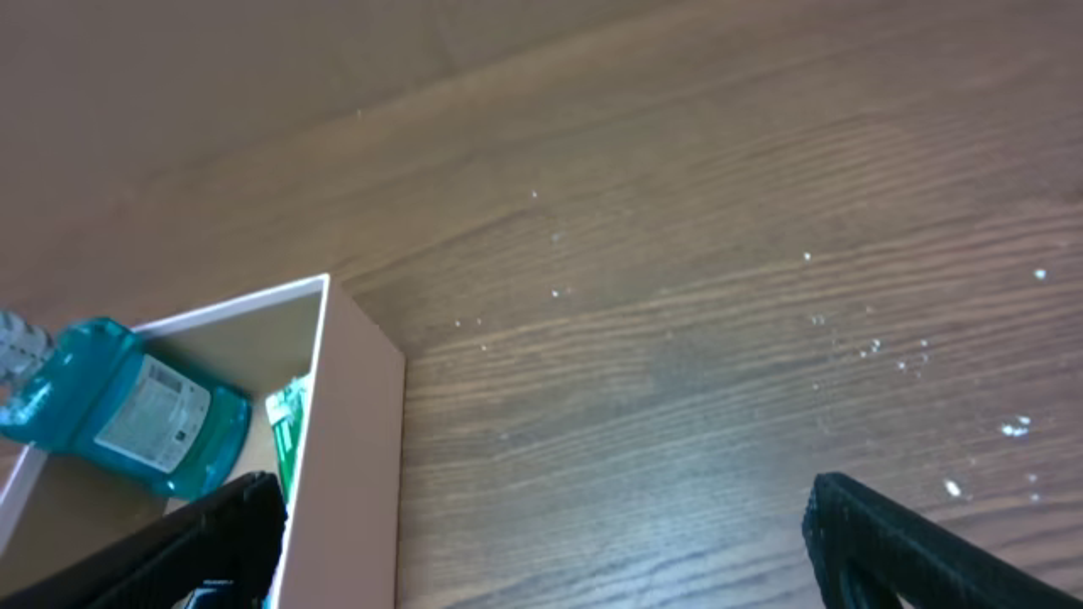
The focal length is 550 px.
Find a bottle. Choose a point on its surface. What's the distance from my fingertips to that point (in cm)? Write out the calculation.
Where the fingertips would meet: at (535, 503), depth ~ 9.5 cm
Bottle: at (114, 405), depth ~ 31.5 cm
Forward = object depth - fingertip depth = 31.5 - 9.5 = 22.0 cm
Right of the fingertips ~ -24.4 cm
Down from the fingertips ~ 2.5 cm
Straight-line distance = sqrt(forward**2 + right**2 + down**2) = sqrt(22.0**2 + (-24.4)**2 + 2.5**2) = 32.9 cm
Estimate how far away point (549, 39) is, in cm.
60.0
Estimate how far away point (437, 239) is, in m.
0.472
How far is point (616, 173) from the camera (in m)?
0.457
